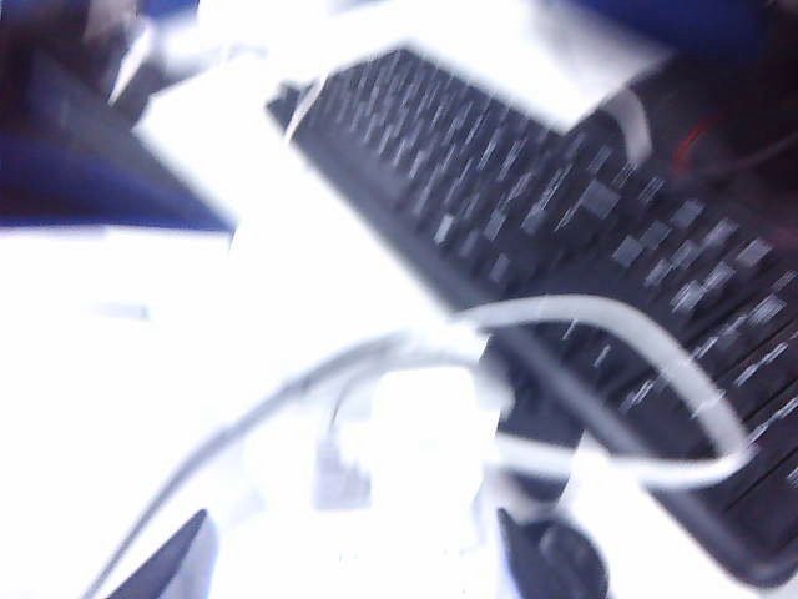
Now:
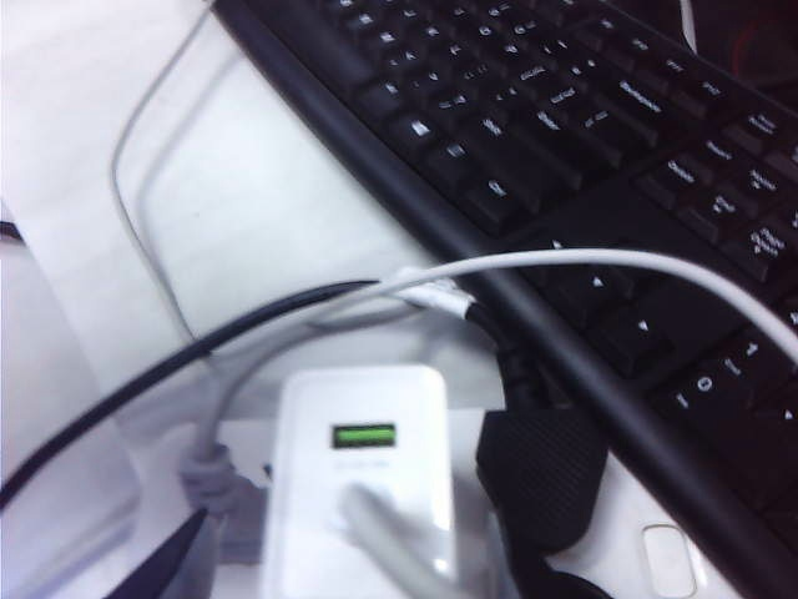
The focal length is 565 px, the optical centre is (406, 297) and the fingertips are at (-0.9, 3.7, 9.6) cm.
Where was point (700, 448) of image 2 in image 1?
[644, 431]
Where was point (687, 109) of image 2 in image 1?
[638, 199]
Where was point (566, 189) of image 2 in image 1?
[552, 259]
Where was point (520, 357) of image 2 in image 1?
[522, 378]
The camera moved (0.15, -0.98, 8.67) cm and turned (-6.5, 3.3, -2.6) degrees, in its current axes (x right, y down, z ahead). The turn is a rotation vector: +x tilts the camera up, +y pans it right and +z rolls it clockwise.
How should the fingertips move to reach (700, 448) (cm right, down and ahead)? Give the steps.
Same point in image 1: (644, 431)
Lens distortion: small
Corrected for the turn = (644, 431) rotated by (6.5, -3.3, 2.6) degrees = (598, 372)
Disparity in x = 598 - 700 = -102 px
Pixels from centre = 598 - 406 = 192 px
Depth = (focal length × move right - pixels from centre × move ahead) / disparity = (565 × 0.15 - 192 × 8.67) / (-102) = (84.75 - 1664.64) / (-102) = -1579.89 / (-102) = 15.5 cm
Right of the camera = (x - centre x) × depth / focal length = (700 - 406) × 15.5 / 565 = 8.1 cm
Down from the camera = (y - centre y) × depth / focal length = (448 - 297) × 15.5 / 565 = 4.1 cm
From the fingertips = (right, down, depth) - fingertips = (8.1, 4.1, 15.5) - (-0.9, 3.7, 9.6) = (9.0, 0.4, 5.9) cm
Would closing now pinch that exact spot? no
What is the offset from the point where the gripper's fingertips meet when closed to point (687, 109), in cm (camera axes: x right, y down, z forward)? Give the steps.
Same point in image 1: (638, 199)
Lens distortion: small
Corrected for the turn = (638, 199) rotated by (6.5, -3.3, 2.6) degrees = (612, 144)
Disparity in x = 612 - 687 = -75 px
Pixels from centre = 612 - 406 = 206 px
Depth = (focal length × move right - pixels from centre × move ahead) / disparity = (565 × 0.15 - 206 × 8.67) / (-75) = (84.75 - 1786.02) / (-75) = -1701.27 / (-75) = 22.7 cm
Right of the camera = (x - centre x) × depth / focal length = (687 - 406) × 22.7 / 565 = 11.3 cm
Down from the camera = (y - centre y) × depth / focal length = (109 - 297) × 22.7 / 565 = -7.6 cm
From the fingertips = (right, down, depth) - fingertips = (11.3, -7.6, 22.7) - (-0.9, 3.7, 9.6) = (12.2, -11.3, 13.1) cm
Would closing now pinch that exact spot? no
